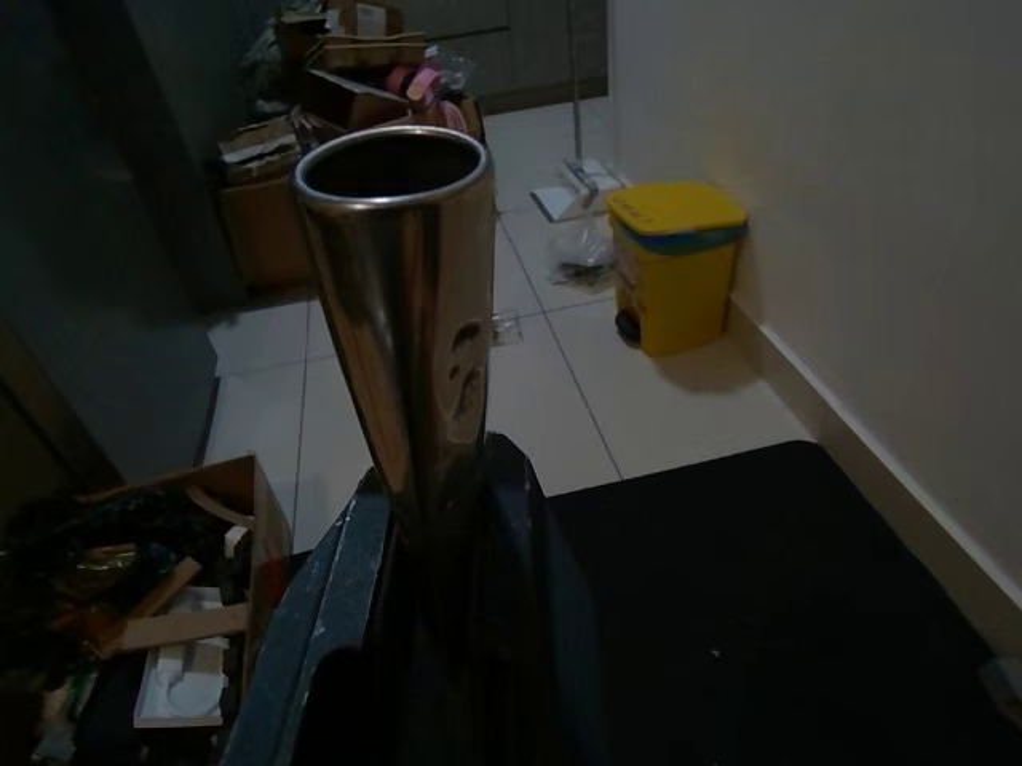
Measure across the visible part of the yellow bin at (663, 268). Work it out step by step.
Real size ≈ 21.4 cm
Endpoints: (618, 272), (733, 262)
Size in pixels = √((733 − 618)² + (272 − 262)²) = 115 px
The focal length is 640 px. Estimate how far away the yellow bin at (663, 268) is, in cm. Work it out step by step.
Distance from the camera = focal length × real size ÷ size in pixels = 640 × 21.4 ÷ 115 = 119.1 cm
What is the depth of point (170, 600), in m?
0.765
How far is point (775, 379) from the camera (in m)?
1.158
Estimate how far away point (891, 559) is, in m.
0.874
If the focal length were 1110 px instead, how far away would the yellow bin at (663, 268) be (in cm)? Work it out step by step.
Distance from the camera = focal length × real size ÷ size in pixels = 1110 × 21.4 ÷ 115 = 206.6 cm
